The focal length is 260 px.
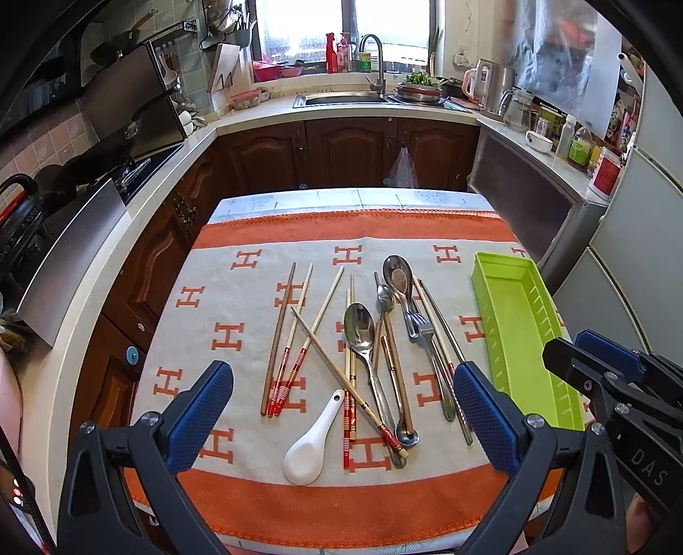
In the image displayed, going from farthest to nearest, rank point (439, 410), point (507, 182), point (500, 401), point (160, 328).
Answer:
point (507, 182), point (160, 328), point (439, 410), point (500, 401)

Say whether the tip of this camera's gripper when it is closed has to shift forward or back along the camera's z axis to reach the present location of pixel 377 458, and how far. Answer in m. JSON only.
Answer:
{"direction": "forward", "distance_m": 0.104}

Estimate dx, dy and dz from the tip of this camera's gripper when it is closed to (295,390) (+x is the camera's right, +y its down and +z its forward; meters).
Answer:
(-0.052, 0.083, 0.158)

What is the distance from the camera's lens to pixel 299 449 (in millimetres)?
228

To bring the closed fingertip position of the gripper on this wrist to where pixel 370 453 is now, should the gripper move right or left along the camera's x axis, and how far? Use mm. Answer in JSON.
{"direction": "right", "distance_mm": 32}

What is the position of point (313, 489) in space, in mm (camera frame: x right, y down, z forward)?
(-28, 206, 214)

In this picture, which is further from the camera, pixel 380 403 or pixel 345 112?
pixel 345 112

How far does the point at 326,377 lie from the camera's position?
0.300 metres

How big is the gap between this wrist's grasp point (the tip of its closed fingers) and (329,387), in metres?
0.179

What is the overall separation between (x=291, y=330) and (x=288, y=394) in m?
0.087

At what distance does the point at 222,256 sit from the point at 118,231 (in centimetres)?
24.0

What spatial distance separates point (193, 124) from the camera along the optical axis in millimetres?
796

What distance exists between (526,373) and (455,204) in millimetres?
405

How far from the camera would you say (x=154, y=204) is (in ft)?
1.512

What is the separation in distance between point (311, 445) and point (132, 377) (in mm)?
402

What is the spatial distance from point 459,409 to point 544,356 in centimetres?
17.9

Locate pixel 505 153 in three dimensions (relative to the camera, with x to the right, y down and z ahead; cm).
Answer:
(61.3, -50.7, 73.8)

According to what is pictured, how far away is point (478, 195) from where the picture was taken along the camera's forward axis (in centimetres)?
57.4

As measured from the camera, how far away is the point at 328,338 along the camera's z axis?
33.4 centimetres

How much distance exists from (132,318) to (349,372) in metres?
0.440

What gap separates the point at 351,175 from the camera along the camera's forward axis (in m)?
1.038

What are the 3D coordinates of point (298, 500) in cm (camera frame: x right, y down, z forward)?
(-4.3, 21.7, 20.5)

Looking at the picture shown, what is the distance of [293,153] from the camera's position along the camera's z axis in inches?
36.39

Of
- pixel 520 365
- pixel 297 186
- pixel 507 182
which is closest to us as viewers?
pixel 520 365

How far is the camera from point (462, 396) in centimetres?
9.7

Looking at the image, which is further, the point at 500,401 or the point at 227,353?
the point at 227,353
